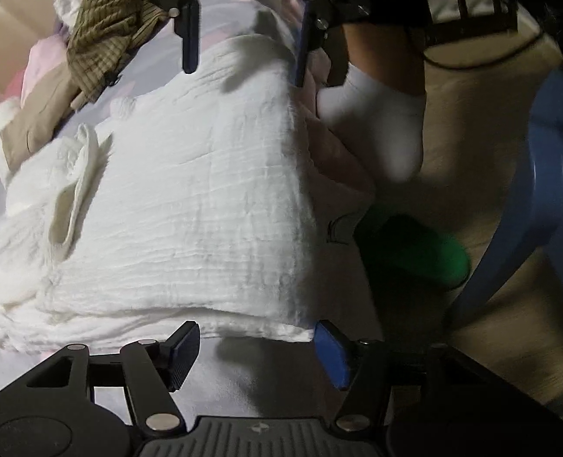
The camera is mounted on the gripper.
Q: Who's farther from the camera here, the spot at (428,298) or the spot at (449,103)?
A: Of the spot at (428,298) and the spot at (449,103), the one with the larger depth is the spot at (449,103).
Q: Is the distance from the camera to the green slipper at (414,252) smaller than the distance from the camera to the spot at (273,140)?
A: No.
Q: Okay, how far behind the white crinkled garment at (179,204) does the white sock at (379,120) sit?
A: The front-to-back separation from the white crinkled garment at (179,204) back to the white sock at (379,120) is 16.6 centimeters.
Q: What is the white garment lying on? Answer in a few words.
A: A light grey, cloth-covered surface.
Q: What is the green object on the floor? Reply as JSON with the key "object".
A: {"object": "slipper"}
Q: Which object, the spot at (179,226) or the spot at (378,265), has more distance to the camera?
A: Comparing the spot at (179,226) with the spot at (378,265), the object at greater depth is the spot at (378,265).
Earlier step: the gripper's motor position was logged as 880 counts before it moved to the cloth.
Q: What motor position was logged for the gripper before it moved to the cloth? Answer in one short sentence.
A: The logged motor position was 880 counts.
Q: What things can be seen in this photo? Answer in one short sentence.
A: There is a white crinkled garment, other folded cloths, a person's leg in a white sock, a green slipper, something blue at the right edge, and black gripper parts.
